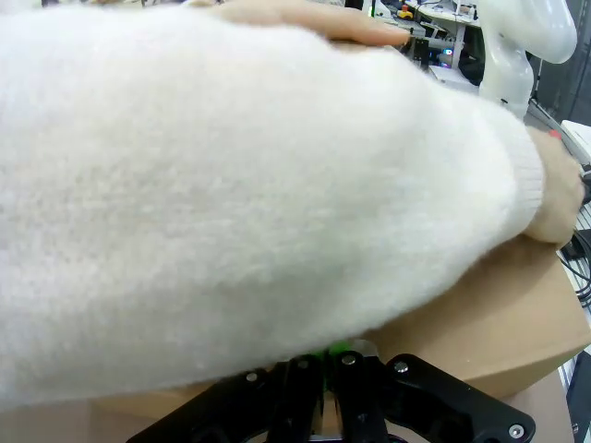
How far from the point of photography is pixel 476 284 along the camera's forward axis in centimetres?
18.1

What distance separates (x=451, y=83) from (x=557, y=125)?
1.898 m

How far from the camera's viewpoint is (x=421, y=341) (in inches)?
6.24

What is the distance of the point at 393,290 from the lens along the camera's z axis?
0.087 m

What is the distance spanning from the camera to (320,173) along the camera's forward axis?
0.075 m

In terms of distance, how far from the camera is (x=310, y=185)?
0.075 meters

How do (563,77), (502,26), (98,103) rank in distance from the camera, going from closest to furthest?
(98,103), (502,26), (563,77)

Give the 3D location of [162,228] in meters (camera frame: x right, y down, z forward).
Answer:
(-0.027, 0.001, 0.065)

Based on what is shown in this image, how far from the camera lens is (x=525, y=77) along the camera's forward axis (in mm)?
490

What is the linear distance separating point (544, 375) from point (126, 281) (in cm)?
26.6

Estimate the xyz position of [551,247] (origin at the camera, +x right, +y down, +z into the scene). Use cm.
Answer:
(19.3, 1.7, 19.8)

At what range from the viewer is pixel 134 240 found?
63mm

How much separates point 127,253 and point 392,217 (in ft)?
0.212

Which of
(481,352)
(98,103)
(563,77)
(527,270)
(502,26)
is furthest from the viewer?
(563,77)

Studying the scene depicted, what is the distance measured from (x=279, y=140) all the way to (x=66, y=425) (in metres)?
0.291

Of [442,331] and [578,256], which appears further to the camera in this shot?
[578,256]

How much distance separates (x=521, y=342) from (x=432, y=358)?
0.193ft

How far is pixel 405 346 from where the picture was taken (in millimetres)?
158

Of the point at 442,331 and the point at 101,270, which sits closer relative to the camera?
the point at 101,270

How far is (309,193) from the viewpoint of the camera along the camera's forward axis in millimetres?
75

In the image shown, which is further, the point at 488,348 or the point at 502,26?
the point at 502,26

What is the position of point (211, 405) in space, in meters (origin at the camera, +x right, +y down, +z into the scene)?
(-0.022, 0.049, 0.081)

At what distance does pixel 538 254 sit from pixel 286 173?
0.713ft
